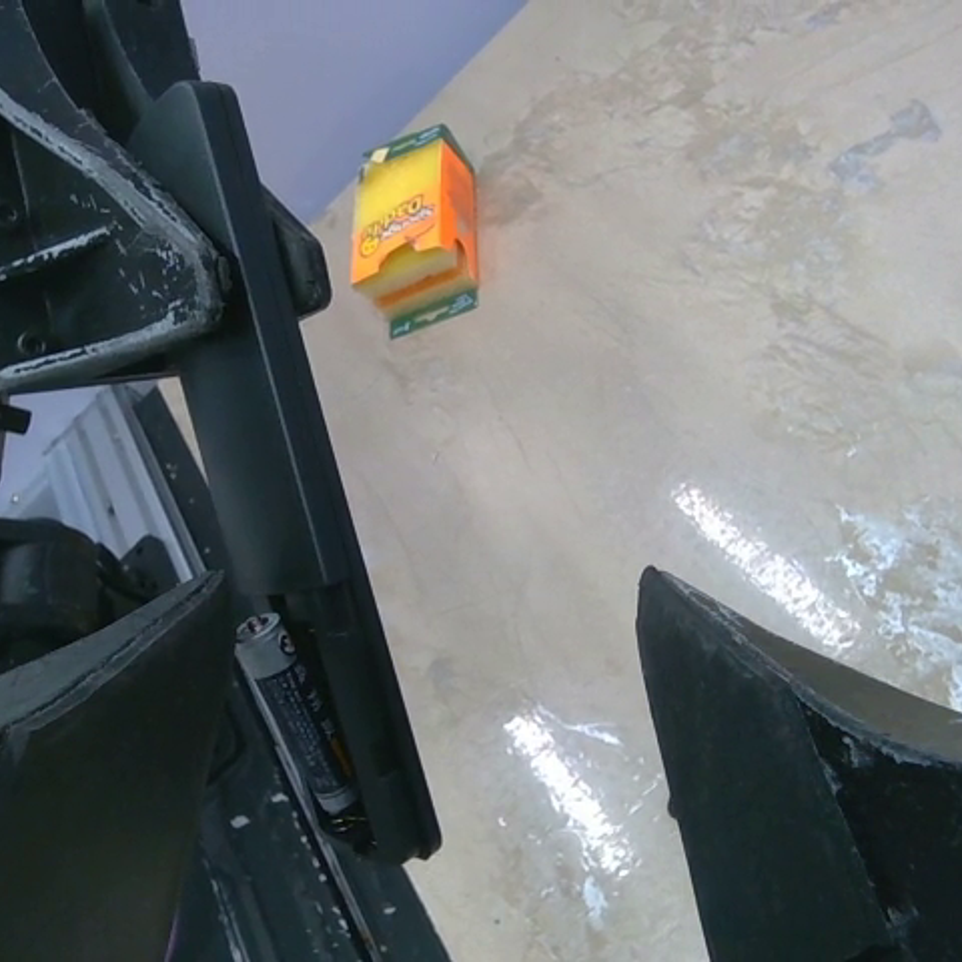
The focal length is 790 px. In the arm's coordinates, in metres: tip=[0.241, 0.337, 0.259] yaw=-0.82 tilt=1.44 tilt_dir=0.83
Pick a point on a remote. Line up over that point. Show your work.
Remote: pixel (275, 504)
Where the gripper would land: (725, 795)
Error right in the image: about -0.020 m
Error up in the image: about 0.012 m
Image right, in the arm's axes = (cos(yaw), sin(yaw)) = (cos(-0.82), sin(-0.82)) = (0.682, -0.731)
Image up, in the arm's axes = (-sin(yaw), cos(yaw)) = (0.731, 0.682)
Move = error right * image right + error up * image up = -0.020 * (0.682, -0.731) + 0.012 * (0.731, 0.682) = (-0.005, 0.023) m
Target = tip + move = (0.241, 0.337) + (-0.005, 0.023) = (0.236, 0.360) m
Distance to move = sqrt((-0.005)^2 + 0.023^2) = 0.024 m
Lined up before moving (within 0.02 m)? 0.024 >= 0.02, so no
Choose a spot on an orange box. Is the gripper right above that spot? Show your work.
Orange box: pixel (419, 225)
Where the gripper would land: (725, 795)
Error right in the image: about -0.115 m
Error up in the image: about 0.348 m
Image right, in the arm's axes = (cos(yaw), sin(yaw)) = (cos(-0.82), sin(-0.82)) = (0.682, -0.731)
Image up, in the arm's axes = (-sin(yaw), cos(yaw)) = (0.731, 0.682)
Move = error right * image right + error up * image up = -0.115 * (0.682, -0.731) + 0.348 * (0.731, 0.682) = (0.176, 0.321) m
Target = tip + move = (0.241, 0.337) + (0.176, 0.321) = (0.417, 0.658) m
Distance to move = sqrt(0.176^2 + 0.321^2) = 0.366 m
Lined up (within 0.02 m)? 0.366 >= 0.02, so no
